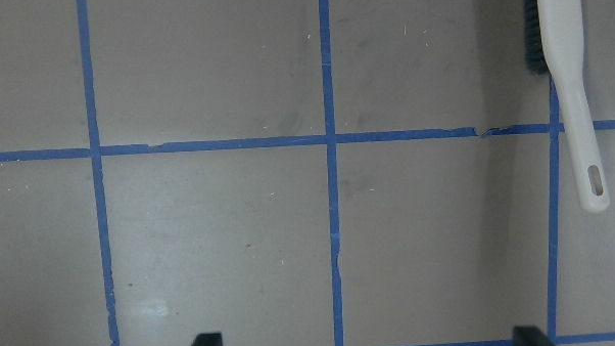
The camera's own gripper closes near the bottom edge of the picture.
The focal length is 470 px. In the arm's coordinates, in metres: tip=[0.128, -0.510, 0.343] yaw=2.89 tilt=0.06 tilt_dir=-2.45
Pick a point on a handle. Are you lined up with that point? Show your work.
Handle: pixel (579, 132)
Spot straight below the gripper: (331, 207)
Gap right in the picture ≈ 0.225 m
Gap up in the picture ≈ 0.071 m
Picture right, in the arm's axes = (cos(yaw), sin(yaw)) = (cos(2.89), sin(2.89)) = (-0.969, 0.249)
Picture up, in the arm's axes = (-sin(yaw), cos(yaw)) = (-0.249, -0.969)
Move = gap right × picture right + gap up × picture up = 0.225 × (-0.969, 0.249) + 0.071 × (-0.249, -0.969) = (-0.236, -0.013) m
New position = tip + move = (0.128, -0.510) + (-0.236, -0.013) = (-0.108, -0.523) m
Length of the move = √((-0.236)² + (-0.013)²) = 0.236 m
Lined up (within 0.02 m)? 0.236 ≥ 0.02, so no
